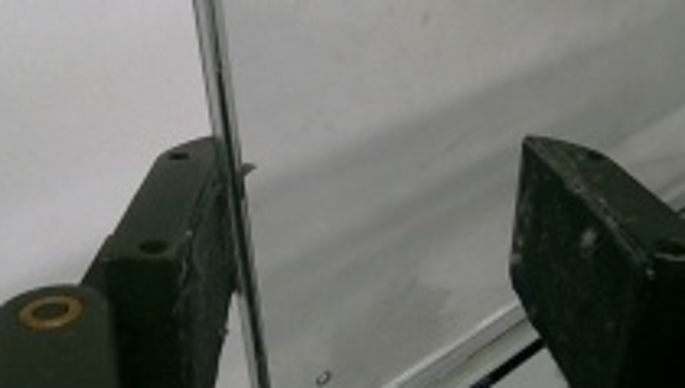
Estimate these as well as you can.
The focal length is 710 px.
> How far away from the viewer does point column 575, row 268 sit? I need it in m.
0.09 m
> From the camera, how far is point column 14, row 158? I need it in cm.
17 cm
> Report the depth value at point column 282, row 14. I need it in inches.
3 in
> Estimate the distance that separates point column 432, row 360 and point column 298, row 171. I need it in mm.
67 mm
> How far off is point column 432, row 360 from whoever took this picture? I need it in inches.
6 in
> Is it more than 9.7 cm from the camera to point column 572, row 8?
yes
